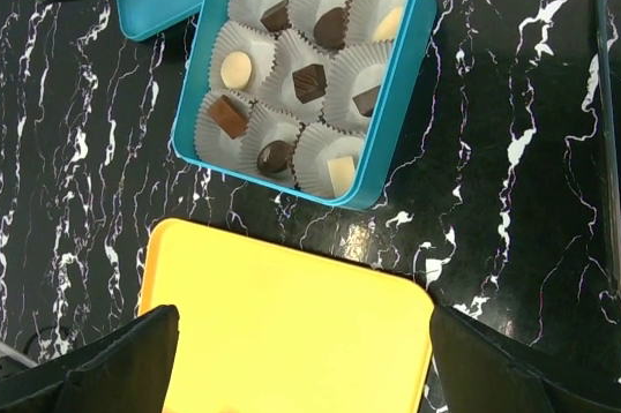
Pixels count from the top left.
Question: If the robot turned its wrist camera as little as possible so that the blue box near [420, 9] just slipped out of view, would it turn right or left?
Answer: Left

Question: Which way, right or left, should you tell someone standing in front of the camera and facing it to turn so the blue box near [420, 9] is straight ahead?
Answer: Left

